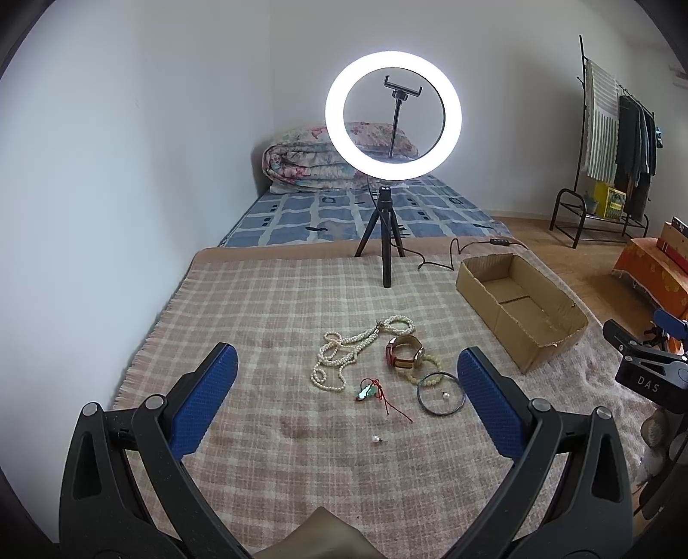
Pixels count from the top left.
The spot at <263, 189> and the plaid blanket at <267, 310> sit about 102.6cm from each other.
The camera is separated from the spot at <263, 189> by 132.4cm.
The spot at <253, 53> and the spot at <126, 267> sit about 121.7cm from each other.
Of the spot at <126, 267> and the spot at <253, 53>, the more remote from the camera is the spot at <253, 53>.
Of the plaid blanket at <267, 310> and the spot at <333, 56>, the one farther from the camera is the spot at <333, 56>.
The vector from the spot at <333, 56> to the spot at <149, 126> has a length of 140.7cm.
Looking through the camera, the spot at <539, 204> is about 178.3cm away.
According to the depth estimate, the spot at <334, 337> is 42.3cm from the camera.
